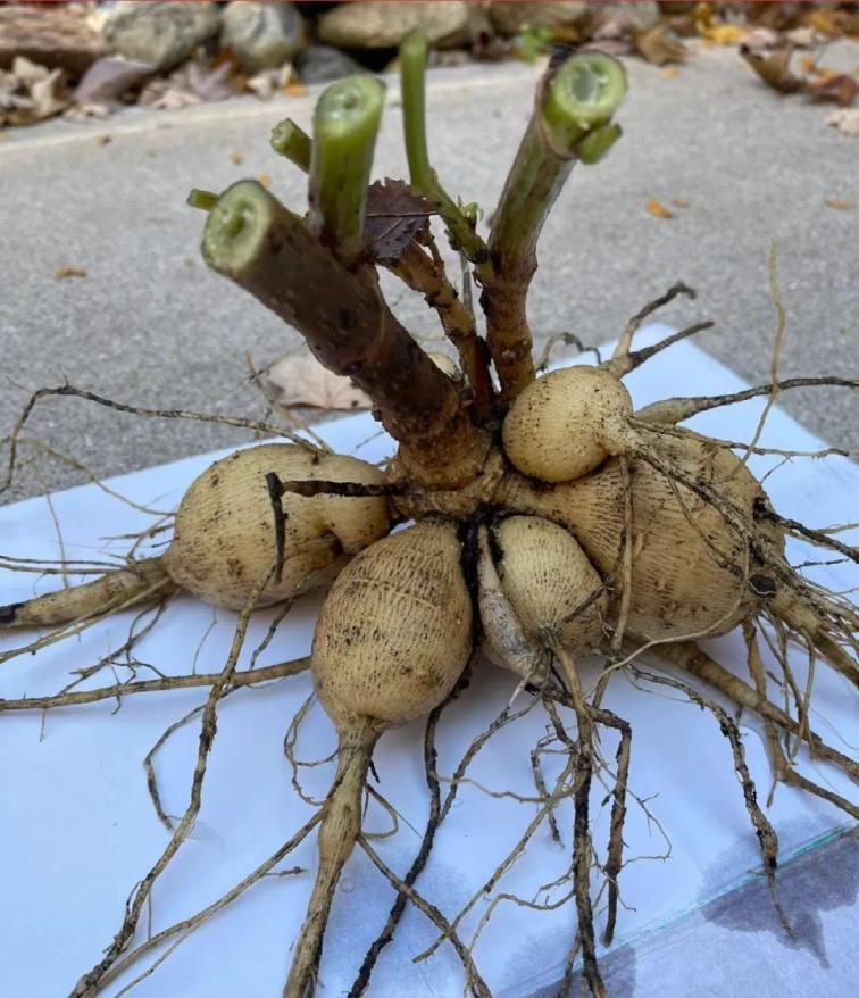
Question: Can you tell how far the green stem located at column 535, row 196 is from the camera, in metres?
Answer: 0.508 m

Question: Is it the case that the brown woody stem located at column 345, row 331 is closer to the camera than the fallen dry leaf located at column 311, row 387? Return a boolean.
Answer: true

Question: How far away from the viewer does point column 485, row 846 sit, in metres?
Answer: 0.541 m

